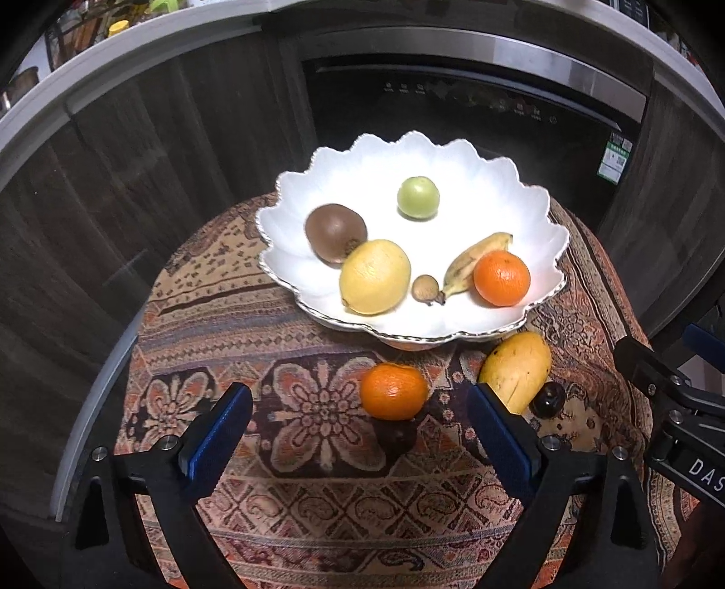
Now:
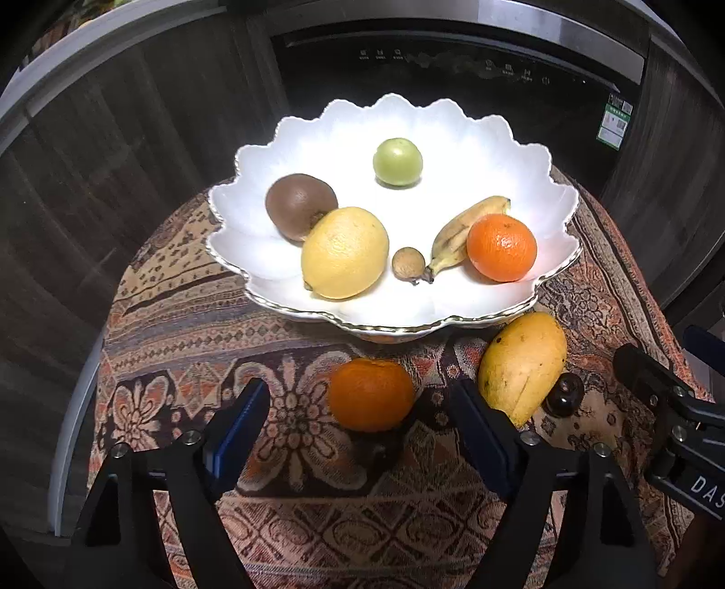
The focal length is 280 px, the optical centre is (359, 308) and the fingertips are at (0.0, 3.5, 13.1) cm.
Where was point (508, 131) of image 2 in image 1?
[515, 173]
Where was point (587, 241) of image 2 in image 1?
[579, 271]
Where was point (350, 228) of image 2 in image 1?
[383, 257]
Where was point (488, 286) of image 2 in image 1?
[488, 309]
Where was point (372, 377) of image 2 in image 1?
[396, 378]
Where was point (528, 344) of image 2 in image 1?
[518, 357]
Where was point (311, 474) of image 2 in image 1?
[338, 457]
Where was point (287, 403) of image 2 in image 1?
[320, 399]
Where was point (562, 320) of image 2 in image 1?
[550, 339]
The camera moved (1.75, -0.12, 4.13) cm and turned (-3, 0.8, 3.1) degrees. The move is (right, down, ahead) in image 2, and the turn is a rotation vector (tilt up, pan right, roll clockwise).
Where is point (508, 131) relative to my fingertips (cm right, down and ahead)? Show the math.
In image 1: (515, 173)
Lens distortion: too large to triangulate
Depth by eye ≈ 20.2 cm
Right of the camera ≈ 14.4 cm
Down from the camera ≈ -17.2 cm
Offset = (right, down, depth) − fingertips = (14.4, -17.2, 20.2) − (0.0, 3.5, 13.1) = (14.4, -20.7, 7.1) cm
Between the fingers? no
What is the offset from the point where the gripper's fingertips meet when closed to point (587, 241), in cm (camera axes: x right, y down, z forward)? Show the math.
In image 1: (579, 271)
Lens distortion: too large to triangulate
Depth by eye ≈ 20.2 cm
Right of the camera ≈ 22.7 cm
Down from the camera ≈ -6.6 cm
Offset = (right, down, depth) − fingertips = (22.7, -6.6, 20.2) − (0.0, 3.5, 13.1) = (22.7, -10.1, 7.1) cm
Between the fingers? no
